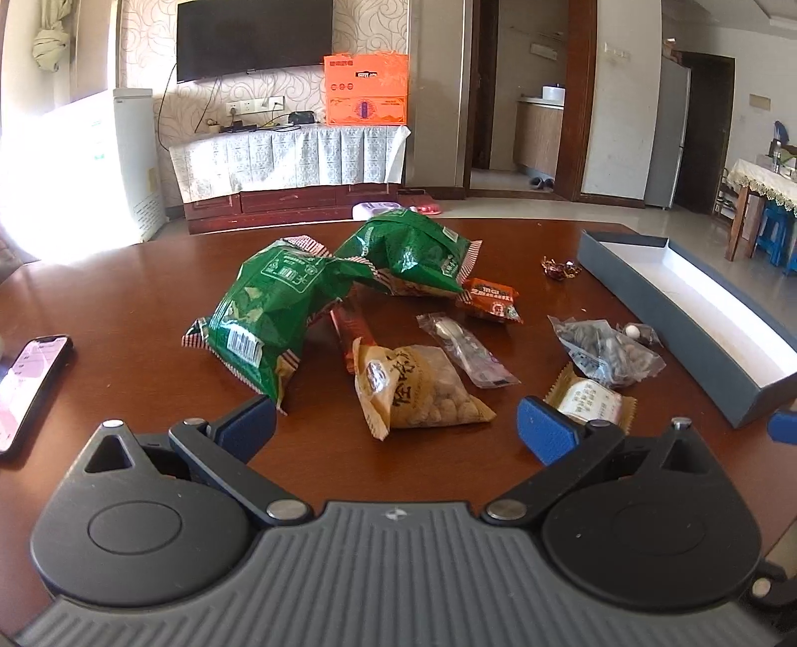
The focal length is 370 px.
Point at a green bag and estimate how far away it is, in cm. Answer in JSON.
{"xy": [416, 255], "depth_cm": 30.9}
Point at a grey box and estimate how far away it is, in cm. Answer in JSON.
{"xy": [612, 270], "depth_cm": 36.4}
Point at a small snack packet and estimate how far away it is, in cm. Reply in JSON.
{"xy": [485, 299], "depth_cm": 30.4}
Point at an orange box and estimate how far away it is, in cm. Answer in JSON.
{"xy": [366, 86], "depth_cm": 152.4}
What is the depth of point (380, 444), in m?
0.203
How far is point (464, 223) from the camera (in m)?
0.524
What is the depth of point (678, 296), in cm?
35.0
